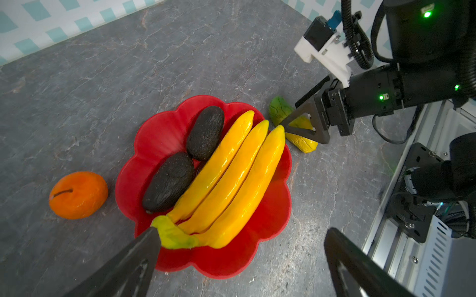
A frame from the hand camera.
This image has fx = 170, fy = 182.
What's the depth to the red flower-shaped fruit bowl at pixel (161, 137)?

27.7 cm or so.

Lateral offset direction of the avocado at pixel (172, 178) relative to the TCP: left or right?

It's left for the avocado at pixel (172, 178).

To grab the orange ball, do I steer left or right?

Left, no doubt.

Suppose you drive the end effector forward by 20 cm. Would you still come up short of the orange ball? True or false?

False.

Relative to my fingertips, how far to the side is the red flower-shaped fruit bowl?

Just about 12.8 cm to the left.

